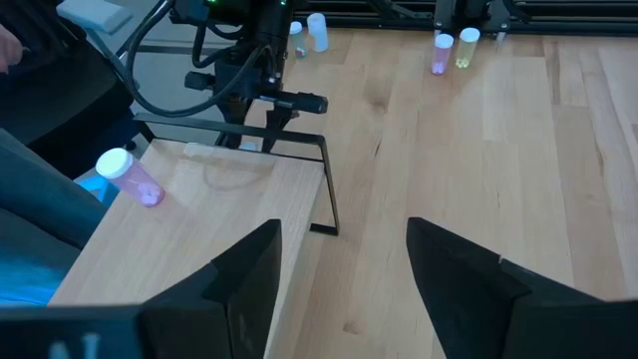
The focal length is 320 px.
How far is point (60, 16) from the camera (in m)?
0.987
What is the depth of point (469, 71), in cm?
53.7
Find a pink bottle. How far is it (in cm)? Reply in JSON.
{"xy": [118, 168], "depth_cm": 25.7}
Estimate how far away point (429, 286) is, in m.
0.092
